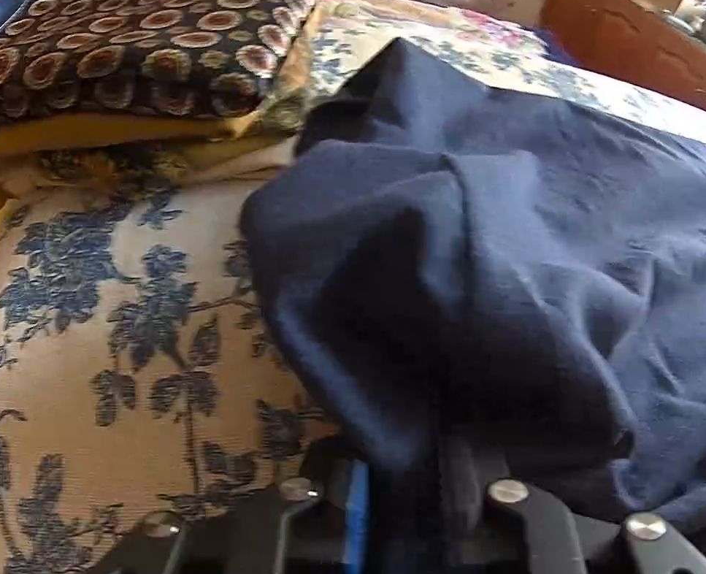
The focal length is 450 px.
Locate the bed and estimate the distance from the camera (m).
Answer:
(87,353), 0.125 m

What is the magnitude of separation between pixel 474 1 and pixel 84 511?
2245 millimetres

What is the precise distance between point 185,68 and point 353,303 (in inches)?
3.39

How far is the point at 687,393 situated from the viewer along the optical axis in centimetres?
12.4

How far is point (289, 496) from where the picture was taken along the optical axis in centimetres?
7.9

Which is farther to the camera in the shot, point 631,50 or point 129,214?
point 631,50

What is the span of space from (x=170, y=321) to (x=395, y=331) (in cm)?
7.5

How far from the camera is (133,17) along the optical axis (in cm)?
13.5

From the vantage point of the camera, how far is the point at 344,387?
0.103 m

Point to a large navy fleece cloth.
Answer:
(599, 258)

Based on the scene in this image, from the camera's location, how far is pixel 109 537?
0.093 meters

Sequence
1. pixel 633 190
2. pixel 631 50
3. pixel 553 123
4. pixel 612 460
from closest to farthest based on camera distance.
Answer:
pixel 612 460, pixel 633 190, pixel 553 123, pixel 631 50

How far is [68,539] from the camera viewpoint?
0.294 feet

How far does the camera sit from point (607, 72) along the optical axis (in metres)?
1.504

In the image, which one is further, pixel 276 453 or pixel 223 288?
pixel 223 288

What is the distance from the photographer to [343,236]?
111 mm

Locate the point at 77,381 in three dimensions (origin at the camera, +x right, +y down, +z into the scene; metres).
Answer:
(-0.086, 0.028, 0.119)

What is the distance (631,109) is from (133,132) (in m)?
0.391

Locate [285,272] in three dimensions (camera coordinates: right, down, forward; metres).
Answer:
(-0.017, -0.004, 0.114)
